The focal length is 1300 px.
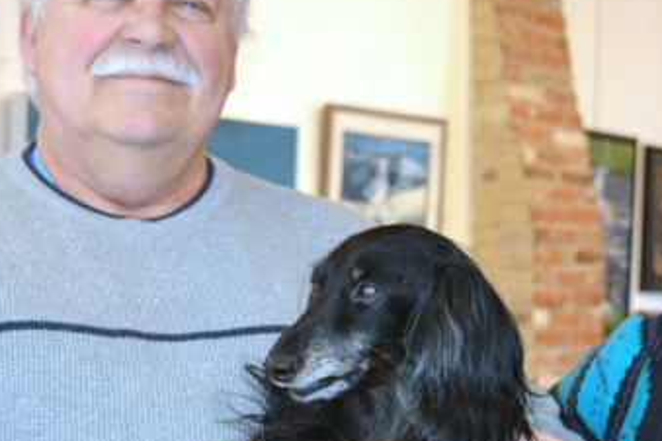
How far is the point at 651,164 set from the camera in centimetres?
662

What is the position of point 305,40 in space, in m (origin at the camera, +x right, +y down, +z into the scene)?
(-0.09, -0.69, 5.10)

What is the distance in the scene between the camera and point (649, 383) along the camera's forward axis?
70.9 inches

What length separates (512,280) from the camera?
5.40 meters

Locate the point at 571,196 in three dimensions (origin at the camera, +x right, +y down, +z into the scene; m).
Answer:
(1.05, -0.11, 5.64)

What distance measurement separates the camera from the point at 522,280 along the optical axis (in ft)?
17.7

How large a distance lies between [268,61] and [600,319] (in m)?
1.88

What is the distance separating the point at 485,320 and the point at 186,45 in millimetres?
524

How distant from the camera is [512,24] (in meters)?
5.61

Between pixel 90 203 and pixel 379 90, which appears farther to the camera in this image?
pixel 379 90

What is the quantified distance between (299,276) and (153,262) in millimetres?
207

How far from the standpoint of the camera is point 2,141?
13.8ft

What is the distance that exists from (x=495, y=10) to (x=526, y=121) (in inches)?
19.1

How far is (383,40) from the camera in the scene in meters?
5.37

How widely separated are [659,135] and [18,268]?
5.59 metres

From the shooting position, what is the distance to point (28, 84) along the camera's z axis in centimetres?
190

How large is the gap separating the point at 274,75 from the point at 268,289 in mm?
3338

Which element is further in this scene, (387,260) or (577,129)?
(577,129)

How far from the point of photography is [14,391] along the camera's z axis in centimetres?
150

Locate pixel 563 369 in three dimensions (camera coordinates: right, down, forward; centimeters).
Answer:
(100, 64, 553)

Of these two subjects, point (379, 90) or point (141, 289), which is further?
point (379, 90)
